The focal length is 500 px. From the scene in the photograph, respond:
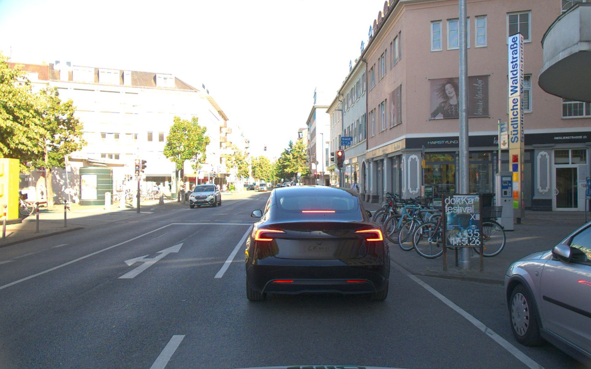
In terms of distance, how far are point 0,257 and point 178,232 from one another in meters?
5.30

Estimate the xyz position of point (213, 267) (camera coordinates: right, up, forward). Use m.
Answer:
(-1.60, -1.51, 9.14)

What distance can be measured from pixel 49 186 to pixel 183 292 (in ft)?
99.2

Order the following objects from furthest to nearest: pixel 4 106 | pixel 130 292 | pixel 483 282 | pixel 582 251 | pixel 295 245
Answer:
pixel 4 106 > pixel 483 282 > pixel 130 292 > pixel 295 245 > pixel 582 251

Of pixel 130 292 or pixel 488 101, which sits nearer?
pixel 130 292

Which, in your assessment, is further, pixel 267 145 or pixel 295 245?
pixel 267 145

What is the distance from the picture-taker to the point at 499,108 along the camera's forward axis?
2592 cm

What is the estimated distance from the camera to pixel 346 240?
5718 millimetres

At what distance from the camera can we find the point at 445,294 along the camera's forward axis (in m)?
6.78

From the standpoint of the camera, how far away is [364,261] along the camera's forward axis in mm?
5786

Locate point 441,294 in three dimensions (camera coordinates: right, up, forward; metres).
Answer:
(1.94, -1.48, 6.82)

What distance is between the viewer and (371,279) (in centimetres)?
578

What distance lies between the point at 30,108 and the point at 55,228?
5981mm

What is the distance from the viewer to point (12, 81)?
20021 millimetres

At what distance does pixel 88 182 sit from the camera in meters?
36.0

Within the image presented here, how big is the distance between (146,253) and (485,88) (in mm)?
20905

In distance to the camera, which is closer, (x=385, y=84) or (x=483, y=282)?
(x=483, y=282)

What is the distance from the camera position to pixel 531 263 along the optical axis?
4.78 meters

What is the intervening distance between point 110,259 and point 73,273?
1.44 metres

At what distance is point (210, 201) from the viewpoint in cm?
3441

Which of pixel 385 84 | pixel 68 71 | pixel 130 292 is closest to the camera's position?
pixel 130 292

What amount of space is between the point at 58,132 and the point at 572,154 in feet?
102

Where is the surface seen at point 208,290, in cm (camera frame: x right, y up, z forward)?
(-130, -147, 703)
